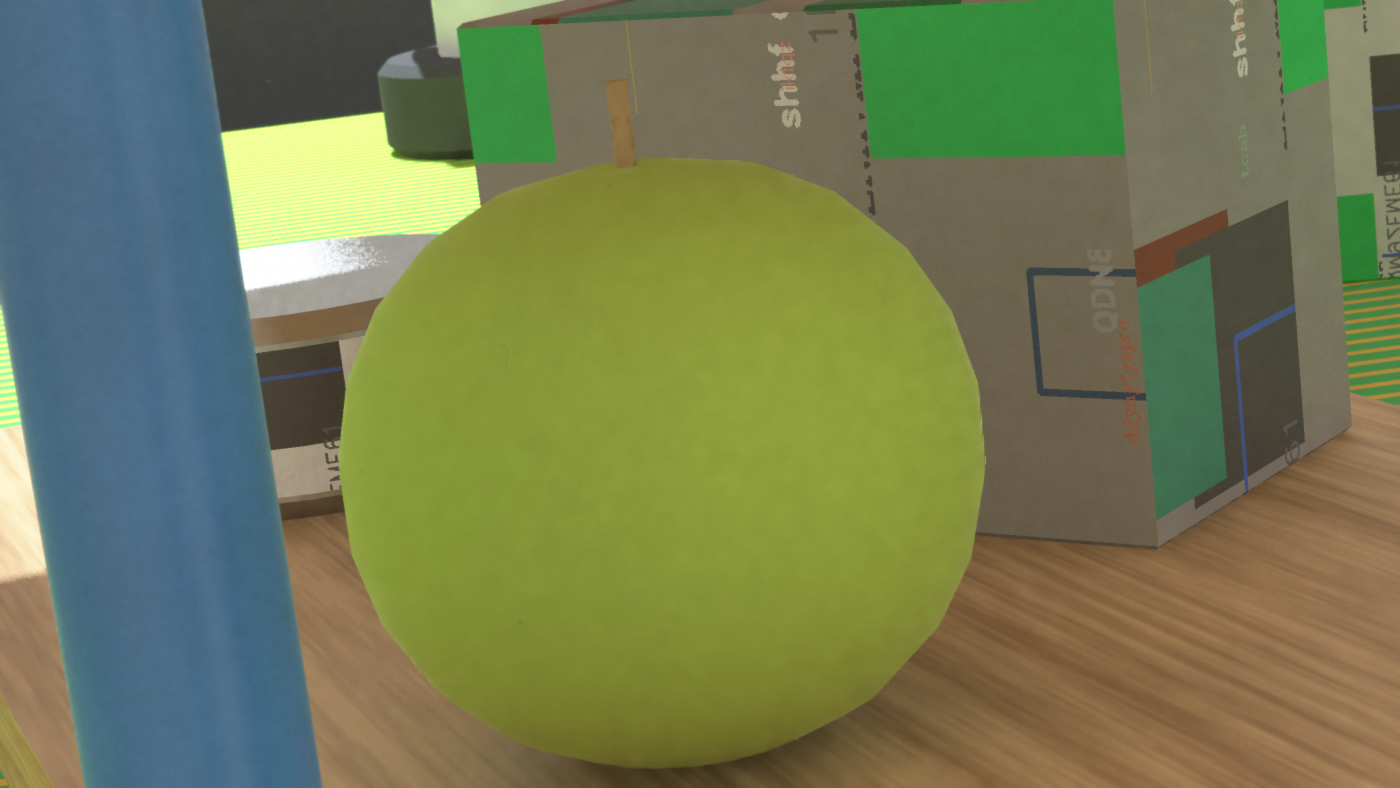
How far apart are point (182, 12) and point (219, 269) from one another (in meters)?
0.021

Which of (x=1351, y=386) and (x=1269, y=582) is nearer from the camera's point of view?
(x=1269, y=582)

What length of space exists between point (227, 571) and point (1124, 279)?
189 mm

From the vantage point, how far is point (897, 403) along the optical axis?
31.6 cm

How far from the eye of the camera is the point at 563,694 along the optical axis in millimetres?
317

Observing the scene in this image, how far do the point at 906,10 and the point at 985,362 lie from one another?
2.06 inches

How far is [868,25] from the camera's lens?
41.2 cm

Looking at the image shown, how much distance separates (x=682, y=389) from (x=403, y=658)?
0.106 metres

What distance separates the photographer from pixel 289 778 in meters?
0.245

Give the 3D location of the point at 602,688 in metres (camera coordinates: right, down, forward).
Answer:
(-0.011, 0.033, 0.315)

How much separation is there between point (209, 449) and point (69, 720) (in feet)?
0.534

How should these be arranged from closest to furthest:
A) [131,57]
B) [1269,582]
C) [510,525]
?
[131,57]
[510,525]
[1269,582]

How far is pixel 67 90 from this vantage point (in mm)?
227

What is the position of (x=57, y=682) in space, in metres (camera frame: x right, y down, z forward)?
(-0.092, 0.041, 0.405)

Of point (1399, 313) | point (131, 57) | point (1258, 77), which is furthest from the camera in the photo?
point (1399, 313)

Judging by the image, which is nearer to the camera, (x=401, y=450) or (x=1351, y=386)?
(x=401, y=450)

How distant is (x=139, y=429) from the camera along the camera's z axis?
0.767 ft

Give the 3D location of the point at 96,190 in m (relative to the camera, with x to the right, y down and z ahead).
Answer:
(-0.049, -0.016, 0.229)

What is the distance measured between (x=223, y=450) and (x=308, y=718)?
0.089ft

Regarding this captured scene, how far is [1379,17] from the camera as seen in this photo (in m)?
0.635

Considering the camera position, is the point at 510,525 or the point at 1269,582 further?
the point at 1269,582

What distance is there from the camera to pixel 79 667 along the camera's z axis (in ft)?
0.792

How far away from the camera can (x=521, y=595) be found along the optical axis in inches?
12.23
